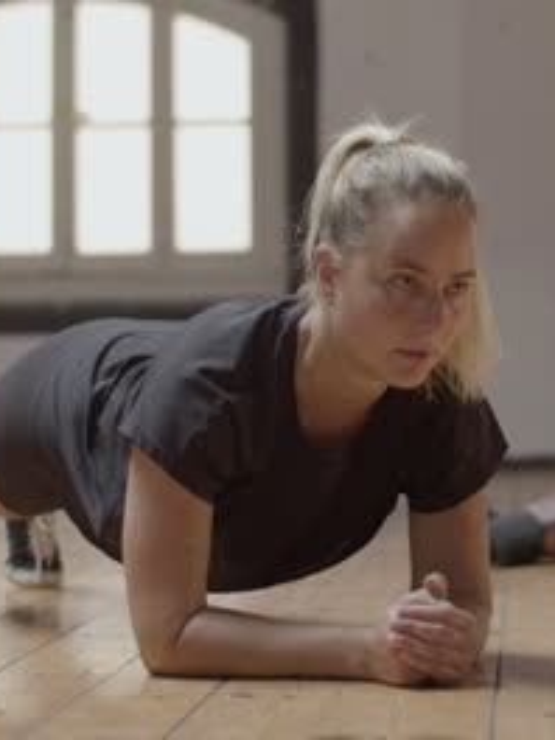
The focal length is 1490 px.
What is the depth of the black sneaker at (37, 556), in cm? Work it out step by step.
Edge pixels: (36, 515), (36, 588)
Actual size across the line of sight ≈ 13.0 cm
Size in pixels = 588 - 515 = 73 px
Distance from the camera = focal length × actual size / size in pixels = 1490 × 13.0 / 73 = 265.3 cm
